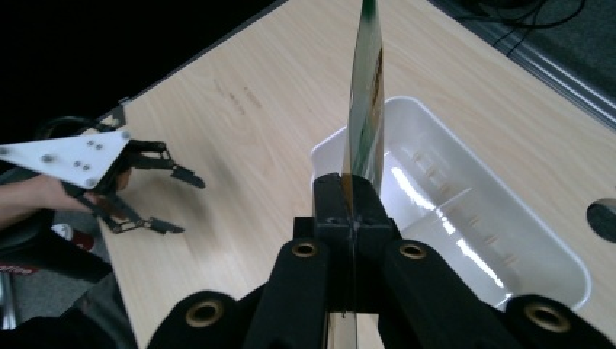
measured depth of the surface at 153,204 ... 447 mm
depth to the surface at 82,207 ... 340 mm
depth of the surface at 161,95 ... 527 mm
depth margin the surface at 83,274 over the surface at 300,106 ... 136 mm
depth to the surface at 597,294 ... 304 mm
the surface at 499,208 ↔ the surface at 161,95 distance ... 510 mm
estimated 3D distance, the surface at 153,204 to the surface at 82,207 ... 110 mm
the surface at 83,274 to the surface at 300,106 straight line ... 522 mm
